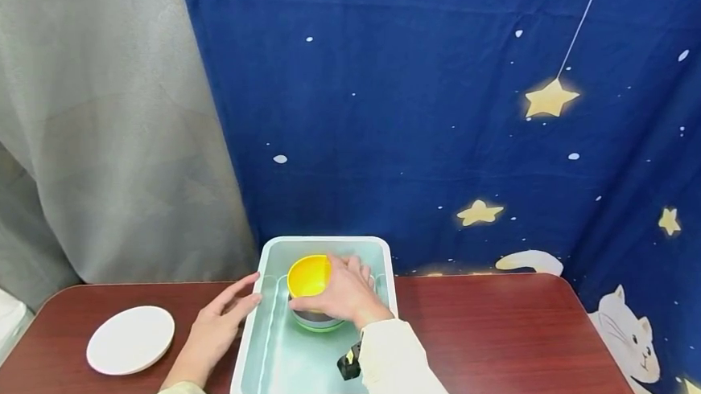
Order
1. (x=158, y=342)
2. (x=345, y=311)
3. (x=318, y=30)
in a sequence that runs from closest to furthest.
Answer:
(x=318, y=30), (x=345, y=311), (x=158, y=342)

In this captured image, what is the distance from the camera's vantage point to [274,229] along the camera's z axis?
0.66 meters

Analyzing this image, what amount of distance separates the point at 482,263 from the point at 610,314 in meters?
0.24

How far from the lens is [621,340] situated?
2.045ft

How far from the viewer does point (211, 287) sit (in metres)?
0.75

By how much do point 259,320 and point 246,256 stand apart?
124mm

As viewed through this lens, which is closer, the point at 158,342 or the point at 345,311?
the point at 345,311

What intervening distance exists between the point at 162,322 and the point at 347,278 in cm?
30.6

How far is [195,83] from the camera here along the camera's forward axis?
448mm

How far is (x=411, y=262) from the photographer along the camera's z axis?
74.9 centimetres

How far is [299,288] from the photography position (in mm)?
620

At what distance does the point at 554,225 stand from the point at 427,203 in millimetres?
266

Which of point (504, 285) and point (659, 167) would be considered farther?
point (504, 285)

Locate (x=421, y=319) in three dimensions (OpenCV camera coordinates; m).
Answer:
(0.132, 0.250, 0.711)

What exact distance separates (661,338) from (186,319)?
729 millimetres

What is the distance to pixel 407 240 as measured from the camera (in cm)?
69.2

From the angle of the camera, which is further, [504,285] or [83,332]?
[504,285]

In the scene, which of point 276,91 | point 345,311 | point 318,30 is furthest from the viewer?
point 345,311

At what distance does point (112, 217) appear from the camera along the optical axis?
0.62 metres

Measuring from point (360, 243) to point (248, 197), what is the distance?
0.21 m

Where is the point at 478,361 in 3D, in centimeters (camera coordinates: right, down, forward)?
(21.7, 30.9, 64.6)

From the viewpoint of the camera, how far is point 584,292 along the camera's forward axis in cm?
73.1

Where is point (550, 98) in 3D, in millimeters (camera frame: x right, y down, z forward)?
(268, -146, 479)
